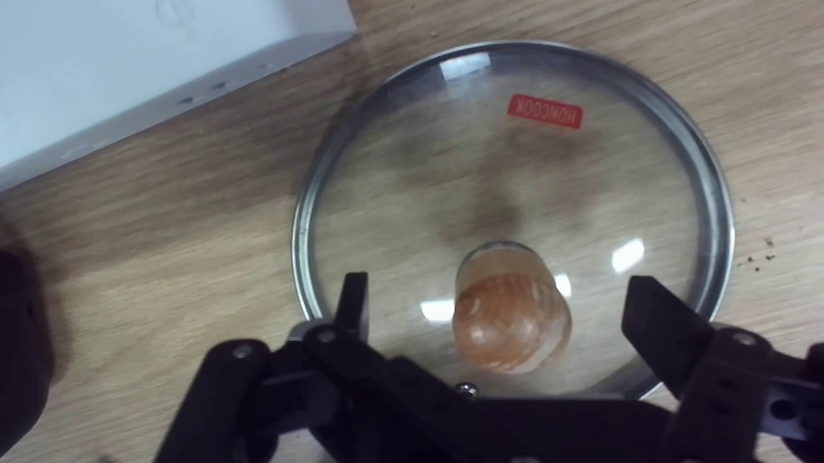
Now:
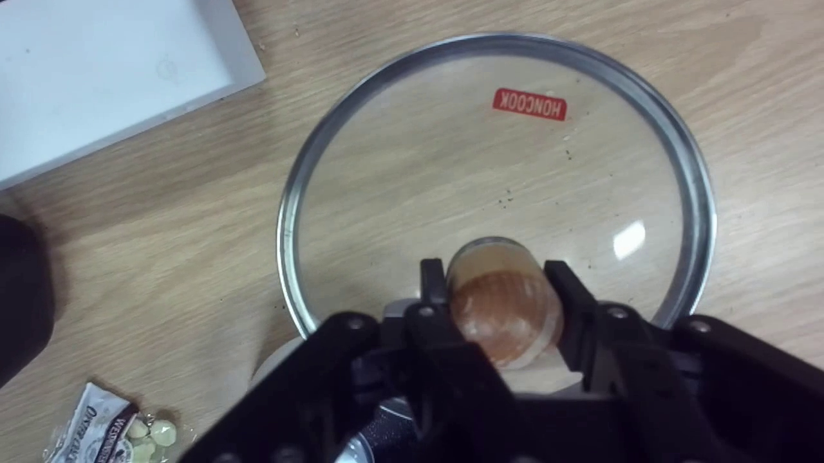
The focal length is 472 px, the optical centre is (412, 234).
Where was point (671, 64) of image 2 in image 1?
out of view
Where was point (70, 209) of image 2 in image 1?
[68, 234]
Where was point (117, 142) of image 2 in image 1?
[128, 137]
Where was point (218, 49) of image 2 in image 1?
out of view
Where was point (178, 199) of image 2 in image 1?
[216, 226]
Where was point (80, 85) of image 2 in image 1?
[22, 41]
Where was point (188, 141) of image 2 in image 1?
[231, 139]
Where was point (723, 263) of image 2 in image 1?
out of view
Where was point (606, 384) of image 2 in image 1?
on the gripper
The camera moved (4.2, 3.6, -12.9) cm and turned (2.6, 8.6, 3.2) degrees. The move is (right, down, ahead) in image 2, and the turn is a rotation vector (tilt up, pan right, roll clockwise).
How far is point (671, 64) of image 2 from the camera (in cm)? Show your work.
Same point in image 1: out of view, so can't triangulate
Depth ≈ 31.5 cm
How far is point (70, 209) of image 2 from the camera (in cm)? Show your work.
Same point in image 1: (68, 234)
Lens distortion: small
With the camera's turn undone = (68, 234) rotated by (-2.6, -8.6, -3.2) degrees = (-54, 281)
Parallax in x = -54 - 70 = -124 px
Pixels from centre = -54 - 412 = -466 px
Depth = (focal length · move right - pixels from centre · move ahead) / parallax = (472 · 4.2 - (-466) · (-12.9)) / (-124) = (1982.4 - 6011.4) / (-124) = -4029 / (-124) = 32.5 cm
